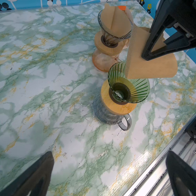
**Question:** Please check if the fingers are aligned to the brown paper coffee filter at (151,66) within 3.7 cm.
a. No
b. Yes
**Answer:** a

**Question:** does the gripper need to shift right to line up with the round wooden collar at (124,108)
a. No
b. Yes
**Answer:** b

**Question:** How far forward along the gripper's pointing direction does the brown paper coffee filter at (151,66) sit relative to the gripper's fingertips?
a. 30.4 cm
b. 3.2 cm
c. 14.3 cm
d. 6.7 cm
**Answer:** c

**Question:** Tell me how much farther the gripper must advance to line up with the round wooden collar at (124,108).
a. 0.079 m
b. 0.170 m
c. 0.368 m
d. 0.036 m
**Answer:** b

